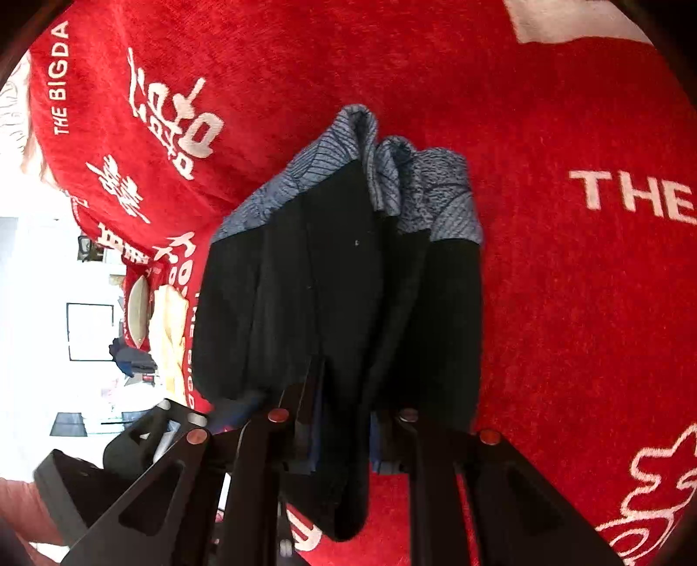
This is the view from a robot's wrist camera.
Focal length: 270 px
the point at (284,320) distance to camera: 0.14 m
sensor-to-point at (475,354) distance: 0.11 m
the point at (385,413) vs the point at (322,75) nearer camera: the point at (385,413)
camera depth of the point at (339,296): 0.12 m
measured distance the point at (339,296) to the point at (354,193): 0.05 m
the point at (354,193) distance to camera: 0.11 m
